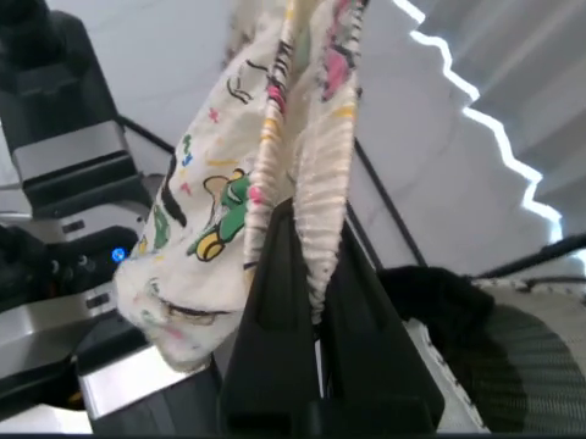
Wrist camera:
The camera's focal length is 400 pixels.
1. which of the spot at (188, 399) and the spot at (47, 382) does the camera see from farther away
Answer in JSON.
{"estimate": "spot at (47, 382)"}
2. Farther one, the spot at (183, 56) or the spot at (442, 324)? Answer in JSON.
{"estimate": "spot at (183, 56)"}
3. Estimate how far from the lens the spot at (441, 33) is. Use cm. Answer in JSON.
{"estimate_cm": 151.8}
